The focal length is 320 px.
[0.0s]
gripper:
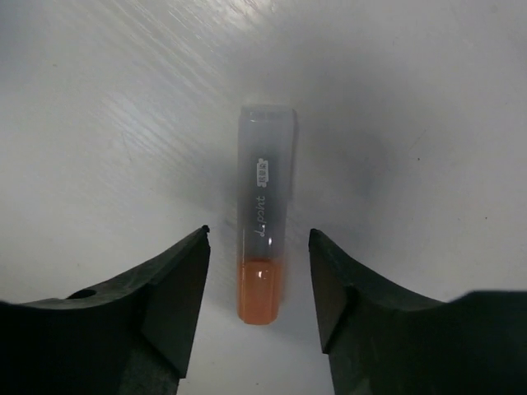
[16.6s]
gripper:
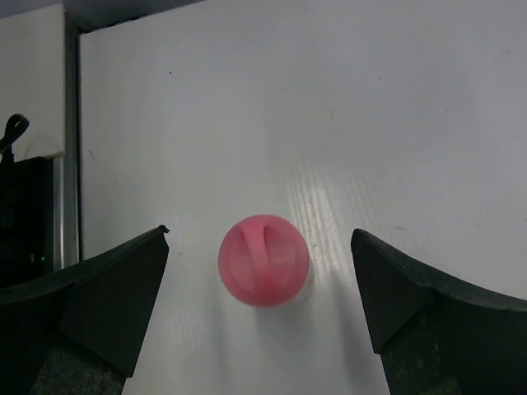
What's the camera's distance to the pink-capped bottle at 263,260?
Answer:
133 millimetres
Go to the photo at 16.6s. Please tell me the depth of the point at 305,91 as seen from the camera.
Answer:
302 millimetres
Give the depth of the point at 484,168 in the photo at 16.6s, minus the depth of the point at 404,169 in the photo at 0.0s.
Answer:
109 millimetres
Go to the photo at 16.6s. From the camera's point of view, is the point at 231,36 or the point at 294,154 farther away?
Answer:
the point at 231,36
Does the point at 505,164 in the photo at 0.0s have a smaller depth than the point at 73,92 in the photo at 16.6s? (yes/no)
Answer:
yes
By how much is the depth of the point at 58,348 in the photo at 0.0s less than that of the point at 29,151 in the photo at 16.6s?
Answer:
257 millimetres
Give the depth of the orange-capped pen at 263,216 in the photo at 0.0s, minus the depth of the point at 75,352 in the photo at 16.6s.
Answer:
73 millimetres
